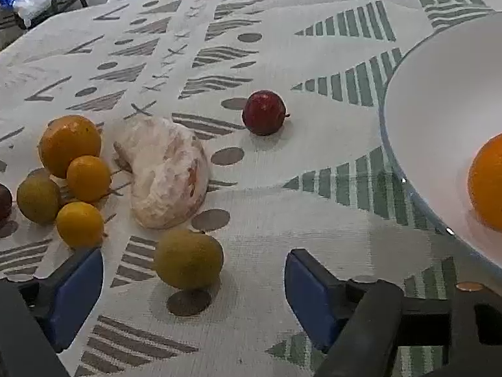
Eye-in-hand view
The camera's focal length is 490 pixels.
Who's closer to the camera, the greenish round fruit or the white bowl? the greenish round fruit
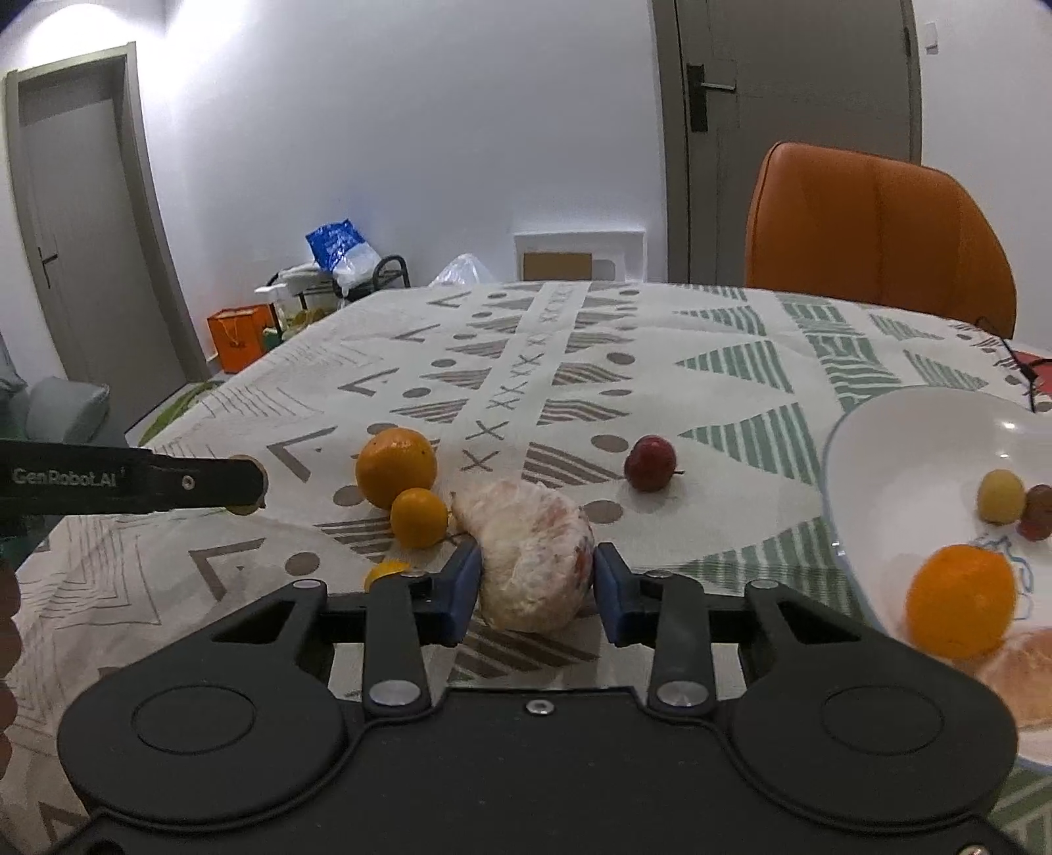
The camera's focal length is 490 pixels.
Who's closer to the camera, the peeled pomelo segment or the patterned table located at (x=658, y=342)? the peeled pomelo segment
